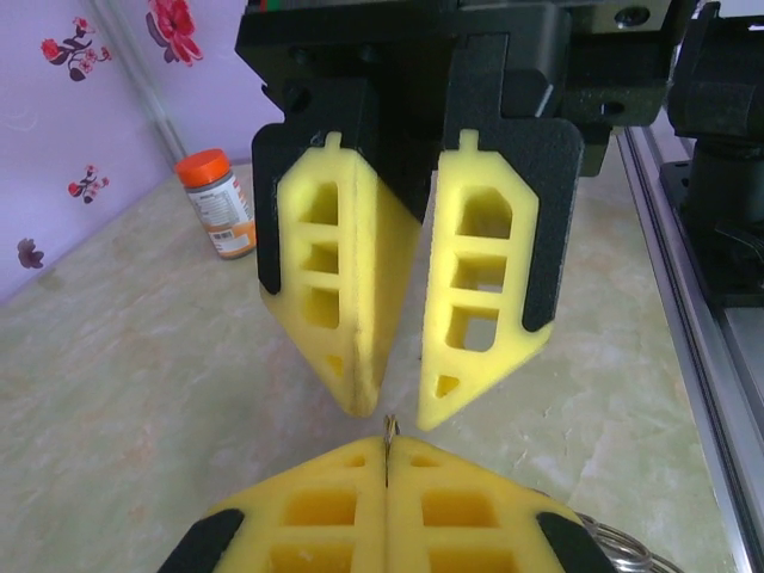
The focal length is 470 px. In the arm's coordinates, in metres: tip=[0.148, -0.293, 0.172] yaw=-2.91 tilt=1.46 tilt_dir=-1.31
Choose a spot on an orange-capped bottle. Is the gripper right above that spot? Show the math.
Orange-capped bottle: pixel (213, 190)
Where the gripper would land: below the image
Offset right in the image ≈ -0.201 m
Offset up in the image ≈ 0.376 m
Image right, in the arm's axes = (cos(yaw), sin(yaw)) = (cos(-2.91), sin(-2.91)) = (-0.973, -0.230)
Image up, in the arm's axes = (-sin(yaw), cos(yaw)) = (0.230, -0.973)
Move = offset right · image right + offset up · image up = -0.201 · (-0.973, -0.230) + 0.376 · (0.230, -0.973) = (0.282, -0.320) m
Goal = tip + move = (0.148, -0.293) + (0.282, -0.320) = (0.430, -0.613) m
Distance to move = √(0.282² + (-0.320)²) = 0.427 m
Lined up (within 0.02 m)? 0.427 ≥ 0.02, so no
